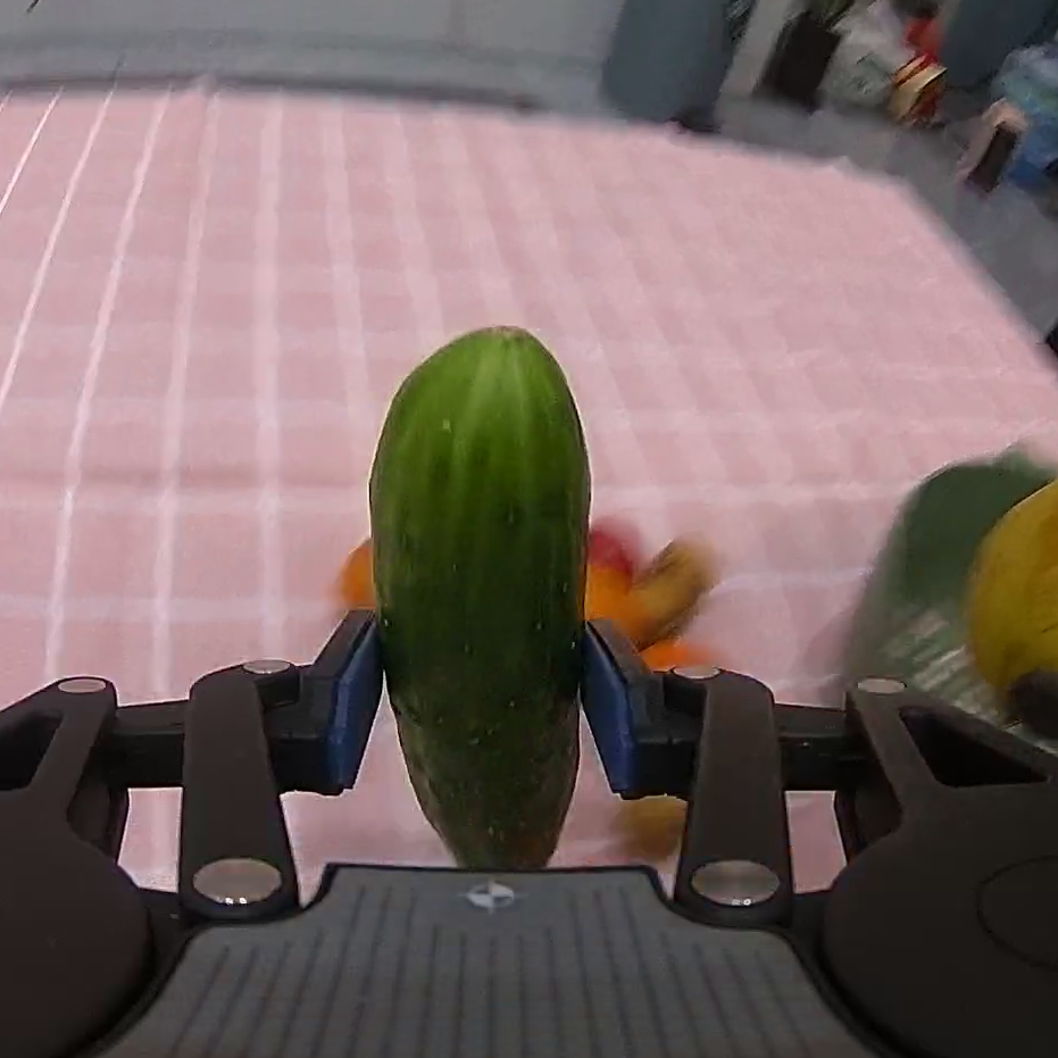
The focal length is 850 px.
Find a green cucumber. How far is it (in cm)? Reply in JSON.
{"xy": [478, 561], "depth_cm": 11.2}
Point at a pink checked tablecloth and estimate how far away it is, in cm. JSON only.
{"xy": [88, 380], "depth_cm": 32.5}
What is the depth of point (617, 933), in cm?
5.5
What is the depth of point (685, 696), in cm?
10.6
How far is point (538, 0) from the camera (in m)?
1.524
